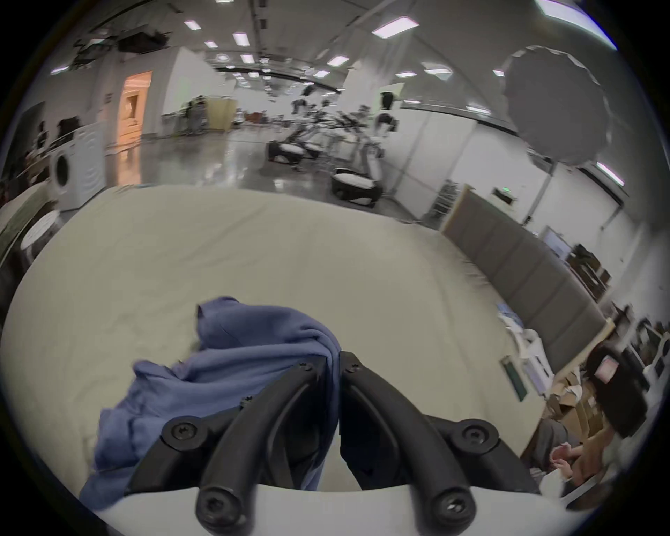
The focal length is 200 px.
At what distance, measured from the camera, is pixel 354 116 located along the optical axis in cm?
178.6

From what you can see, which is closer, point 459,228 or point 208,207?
point 208,207

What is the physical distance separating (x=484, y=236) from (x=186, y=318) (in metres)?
1.31

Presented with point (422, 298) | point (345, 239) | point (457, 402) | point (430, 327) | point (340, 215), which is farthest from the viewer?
point (340, 215)

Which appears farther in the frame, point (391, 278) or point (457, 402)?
point (391, 278)

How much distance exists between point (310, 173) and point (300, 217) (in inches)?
116.42

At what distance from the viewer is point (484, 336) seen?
19.49 inches

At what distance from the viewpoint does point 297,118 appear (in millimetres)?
2773

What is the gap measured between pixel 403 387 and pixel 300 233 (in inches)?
19.64

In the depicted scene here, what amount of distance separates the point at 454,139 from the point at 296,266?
9.954 feet

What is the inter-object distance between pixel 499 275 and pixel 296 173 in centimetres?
315.9

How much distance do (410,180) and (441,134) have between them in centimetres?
96.7

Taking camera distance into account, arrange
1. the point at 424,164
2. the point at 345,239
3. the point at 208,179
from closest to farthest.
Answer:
the point at 345,239 < the point at 208,179 < the point at 424,164

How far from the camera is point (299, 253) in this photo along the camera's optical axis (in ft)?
1.71

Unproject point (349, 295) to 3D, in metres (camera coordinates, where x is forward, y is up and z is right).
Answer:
(0.457, -0.062, 0.032)

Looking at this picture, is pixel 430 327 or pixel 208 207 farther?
pixel 208 207

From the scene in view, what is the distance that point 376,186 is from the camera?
7.967 ft

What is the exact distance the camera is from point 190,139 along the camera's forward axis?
3.87 m

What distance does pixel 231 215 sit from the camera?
562 millimetres

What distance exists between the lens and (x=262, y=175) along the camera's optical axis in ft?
8.27

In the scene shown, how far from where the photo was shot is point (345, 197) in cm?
246.6

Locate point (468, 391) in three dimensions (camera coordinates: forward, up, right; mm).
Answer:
(323, -276, 299)

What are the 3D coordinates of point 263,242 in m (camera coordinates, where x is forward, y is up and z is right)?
(0.508, 0.070, -0.192)
